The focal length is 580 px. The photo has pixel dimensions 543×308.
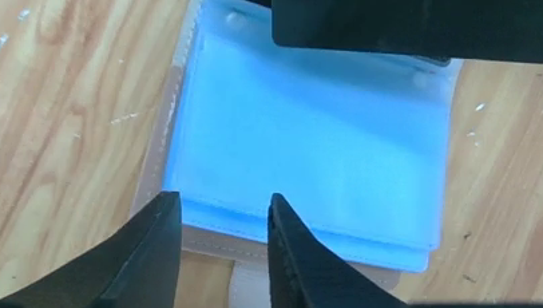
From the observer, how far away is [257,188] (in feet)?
0.599

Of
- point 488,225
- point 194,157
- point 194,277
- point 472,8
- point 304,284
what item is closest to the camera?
point 304,284

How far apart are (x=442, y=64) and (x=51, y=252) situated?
0.150 metres

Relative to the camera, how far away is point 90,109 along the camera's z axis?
186mm

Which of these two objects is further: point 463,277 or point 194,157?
point 463,277

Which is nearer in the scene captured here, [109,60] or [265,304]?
[109,60]

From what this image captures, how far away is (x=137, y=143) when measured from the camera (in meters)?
0.193

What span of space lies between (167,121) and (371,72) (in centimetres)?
7.2

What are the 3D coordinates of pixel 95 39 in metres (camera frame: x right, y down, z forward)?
(-0.057, -0.037, 0.183)

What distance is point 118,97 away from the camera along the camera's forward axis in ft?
0.617

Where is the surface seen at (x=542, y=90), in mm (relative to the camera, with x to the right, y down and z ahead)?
(107, -25, 233)

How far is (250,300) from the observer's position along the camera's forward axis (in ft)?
0.699

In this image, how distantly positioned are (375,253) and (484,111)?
0.077m

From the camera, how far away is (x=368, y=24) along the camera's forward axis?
0.152m

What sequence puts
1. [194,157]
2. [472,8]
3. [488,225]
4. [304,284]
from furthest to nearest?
[488,225] > [194,157] > [472,8] > [304,284]

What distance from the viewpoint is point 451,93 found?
211 millimetres

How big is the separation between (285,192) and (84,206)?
0.223 feet

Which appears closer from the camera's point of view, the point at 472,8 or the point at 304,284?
the point at 304,284

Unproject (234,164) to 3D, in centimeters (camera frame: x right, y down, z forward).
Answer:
(-1.2, 0.3, 18.1)

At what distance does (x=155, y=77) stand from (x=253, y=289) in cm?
8.5

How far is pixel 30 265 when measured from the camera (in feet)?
0.625

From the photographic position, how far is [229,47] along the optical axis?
18.2cm

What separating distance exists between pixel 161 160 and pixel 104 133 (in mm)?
21
